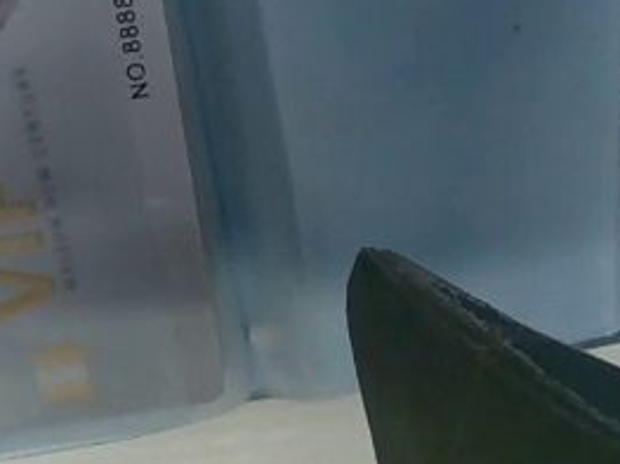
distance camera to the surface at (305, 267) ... 169 millimetres
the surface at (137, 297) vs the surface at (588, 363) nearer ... the surface at (588, 363)
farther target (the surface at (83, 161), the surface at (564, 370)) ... the surface at (83, 161)
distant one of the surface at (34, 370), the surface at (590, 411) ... the surface at (34, 370)
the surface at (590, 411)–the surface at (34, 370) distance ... 104 millimetres
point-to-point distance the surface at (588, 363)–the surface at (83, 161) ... 78 millimetres
